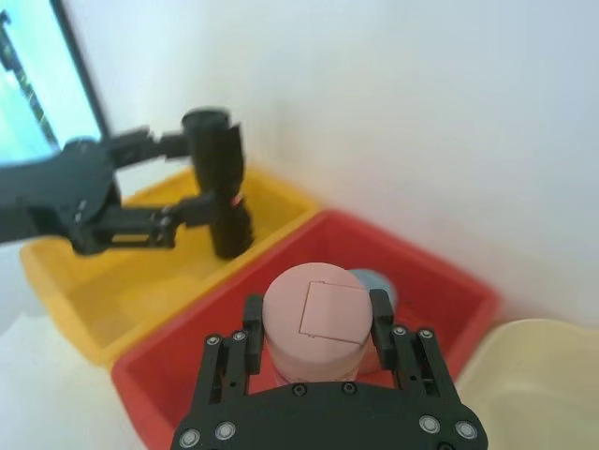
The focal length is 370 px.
**Let me know the depth of the spot at pixel (x=355, y=208). Answer in centimetres.**
About 41.4 centimetres.

**Find the distance between the spot at pixel (x=207, y=382) and the camera. Answer in centimetres.**
About 12.8 centimetres.

**So how far away from us is the spot at pixel (x=482, y=52) in this picture? Answer in centimetres.**
About 23.6 centimetres.

**If you stretched a string from the spot at pixel (x=355, y=208) straight to the spot at pixel (x=398, y=222), how long would it be? Answer in centimetres.**
About 5.8 centimetres.

**More than 70 centimetres between the camera and the spot at pixel (x=449, y=252)? Return a boolean.**
False

**Which is more close to camera, the spot at pixel (x=398, y=222) or the spot at pixel (x=266, y=407)?**
The spot at pixel (x=266, y=407).

**In this picture, how far from the camera is the spot at pixel (x=524, y=72)? Answer in centimetres.**
About 22.3 centimetres.

